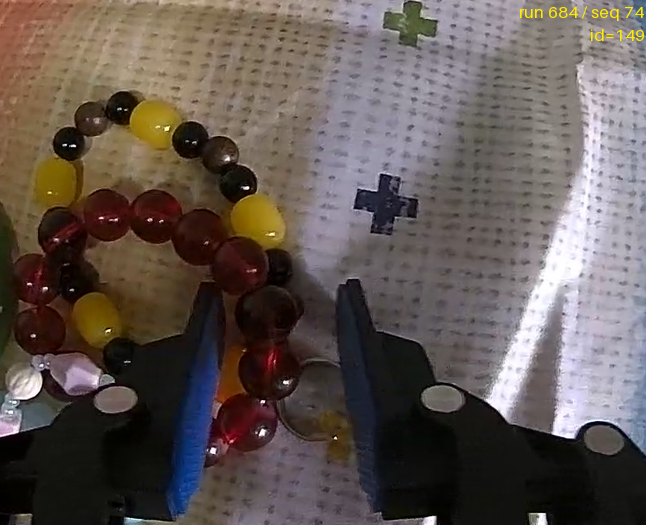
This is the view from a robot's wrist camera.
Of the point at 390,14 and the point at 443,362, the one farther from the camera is the point at 390,14.
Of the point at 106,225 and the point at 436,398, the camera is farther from the point at 106,225.
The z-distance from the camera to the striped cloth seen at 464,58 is one hundred forty-three millimetres.
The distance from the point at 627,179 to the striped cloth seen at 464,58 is sixty millimetres.
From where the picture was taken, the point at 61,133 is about one hundred thirty-four millimetres away.
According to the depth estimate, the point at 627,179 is one hundred thirty-four millimetres from the camera.
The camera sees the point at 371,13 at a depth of one hundred forty-seven millimetres.
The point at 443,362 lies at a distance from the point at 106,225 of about eighty-eight millimetres.
